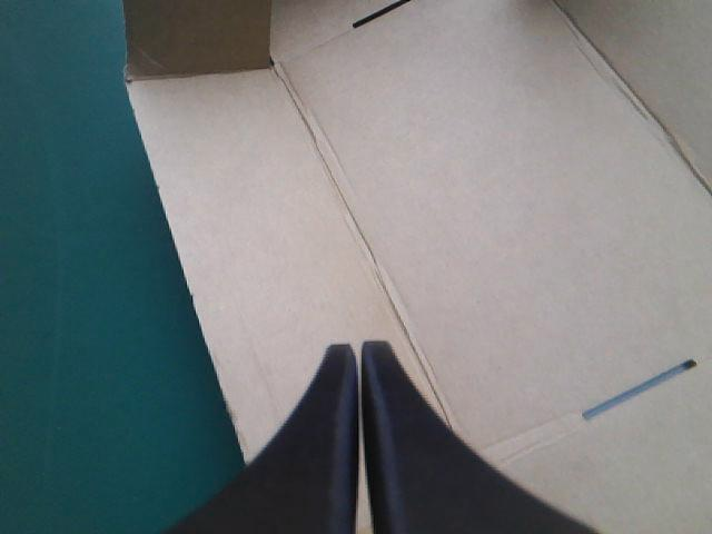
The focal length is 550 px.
How far back from the lens is the spot at (71,31) (mm)?

432 millimetres

Distance of the spot at (393,335) from the lens (mm)?

277 millimetres

Which one is closer up, the spot at (518,73) or the spot at (514,303)?

The spot at (514,303)

Now find how far the spot at (518,73) is from the spot at (60,41). In mm, please.

343 millimetres

depth from camera for the spot at (217,425)
In mm, please.

290 millimetres

The spot at (117,238) to the spot at (217,425), how far (mm)?

138 millimetres

The spot at (117,238) is less than 800 millimetres from camera, true?

Yes

